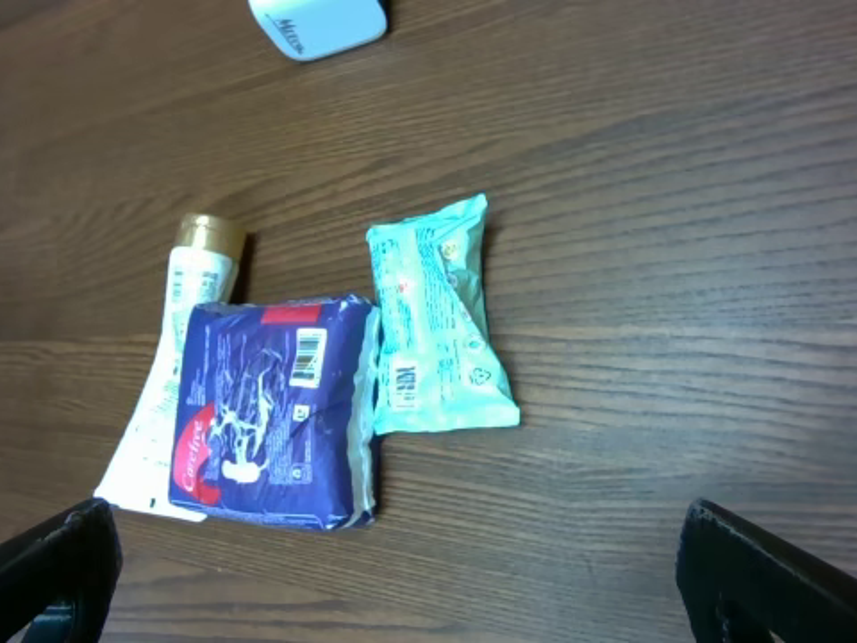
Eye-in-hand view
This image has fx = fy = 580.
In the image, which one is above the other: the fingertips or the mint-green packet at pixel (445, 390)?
The mint-green packet at pixel (445, 390) appears above the fingertips in the image.
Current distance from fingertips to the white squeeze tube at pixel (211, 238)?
Approximately 34.2 cm.
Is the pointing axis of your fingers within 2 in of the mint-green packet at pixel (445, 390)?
nope
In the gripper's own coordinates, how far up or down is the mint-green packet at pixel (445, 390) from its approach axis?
The up/down offset of the mint-green packet at pixel (445, 390) from the tool axis, in the tool frame, is 9.7 cm down.
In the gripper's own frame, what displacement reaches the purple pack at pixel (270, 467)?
The hand-frame displacement from the fingertips to the purple pack at pixel (270, 467) is 6.9 cm to the left, 13.3 cm down and 18.1 cm forward.
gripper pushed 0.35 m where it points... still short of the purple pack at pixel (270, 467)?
nope
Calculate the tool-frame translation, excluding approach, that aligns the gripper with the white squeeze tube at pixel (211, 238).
Go 12.8 cm to the left and 4.4 cm down.
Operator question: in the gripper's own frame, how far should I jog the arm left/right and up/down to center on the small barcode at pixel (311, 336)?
The alignment correction needed for the small barcode at pixel (311, 336) in the gripper frame is 4.7 cm to the left and 7.2 cm down.
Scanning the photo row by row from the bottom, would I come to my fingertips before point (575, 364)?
Yep.
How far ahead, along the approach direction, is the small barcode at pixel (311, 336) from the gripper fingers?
Roughly 21.7 cm ahead of the tips.
